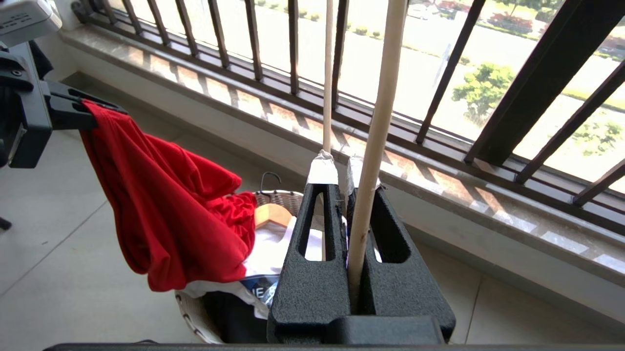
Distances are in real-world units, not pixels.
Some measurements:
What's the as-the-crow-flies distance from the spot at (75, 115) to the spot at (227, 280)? About 13.4 inches, straight-line.
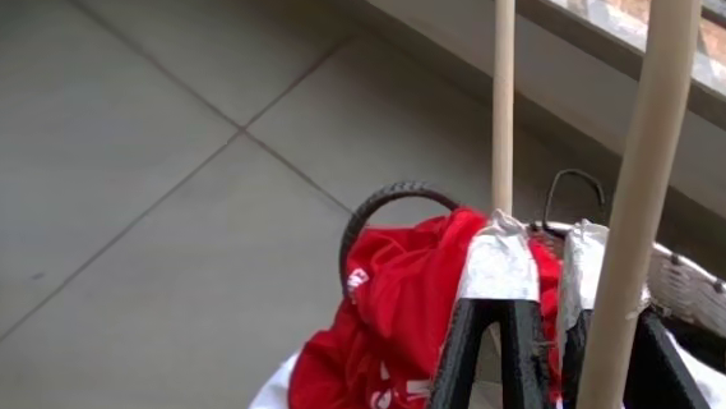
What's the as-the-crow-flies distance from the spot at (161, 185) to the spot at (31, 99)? About 11.9 inches, straight-line.
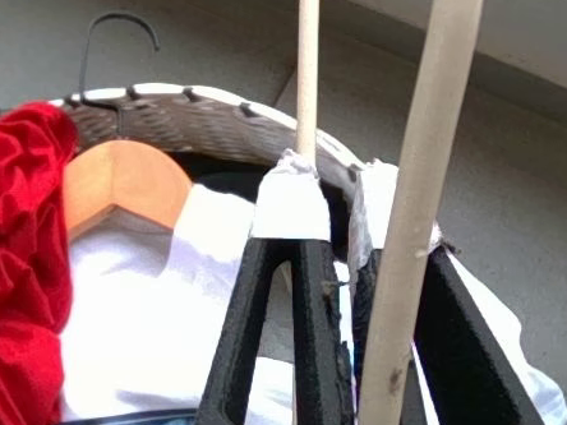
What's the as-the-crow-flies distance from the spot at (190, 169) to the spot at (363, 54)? About 13.9 inches, straight-line.
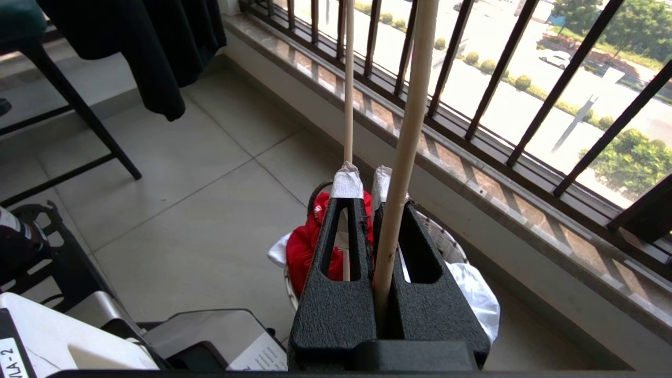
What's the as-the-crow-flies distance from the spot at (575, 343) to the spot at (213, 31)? About 46.4 inches, straight-line.
